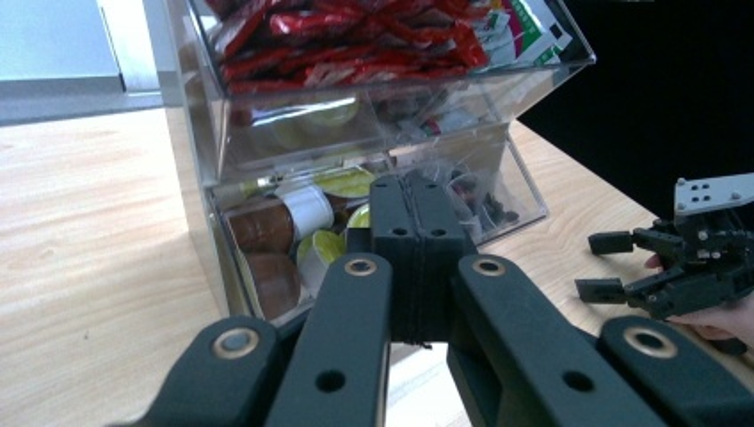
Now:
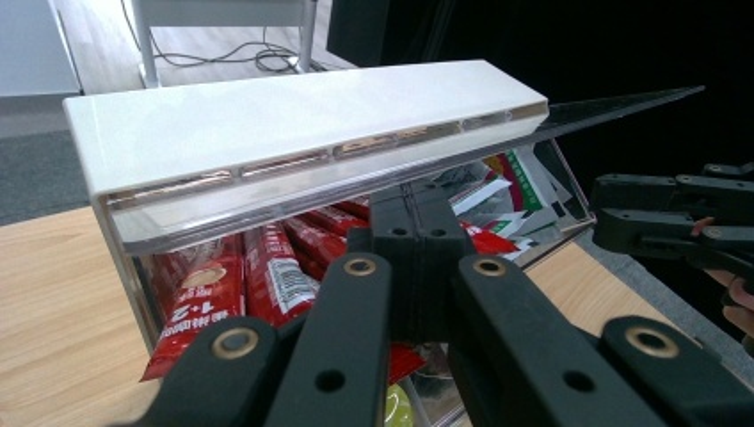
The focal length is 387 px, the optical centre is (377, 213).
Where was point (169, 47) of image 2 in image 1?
hidden
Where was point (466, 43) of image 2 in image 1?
hidden
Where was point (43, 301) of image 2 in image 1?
[87, 174]
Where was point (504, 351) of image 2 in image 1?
on the gripper
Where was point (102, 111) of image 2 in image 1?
out of view
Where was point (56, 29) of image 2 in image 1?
[97, 14]
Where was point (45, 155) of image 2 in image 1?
hidden
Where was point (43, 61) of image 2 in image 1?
[85, 44]
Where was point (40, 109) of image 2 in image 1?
[80, 90]
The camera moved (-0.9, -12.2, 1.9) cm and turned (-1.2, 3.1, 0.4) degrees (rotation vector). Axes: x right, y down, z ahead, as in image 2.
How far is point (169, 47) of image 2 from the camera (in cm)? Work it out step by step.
Same point in image 1: hidden, so can't triangulate
Depth ~ 201.3 cm
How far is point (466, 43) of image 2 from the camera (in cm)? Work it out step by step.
Same point in image 1: hidden, so can't triangulate
Depth ~ 153.2 cm
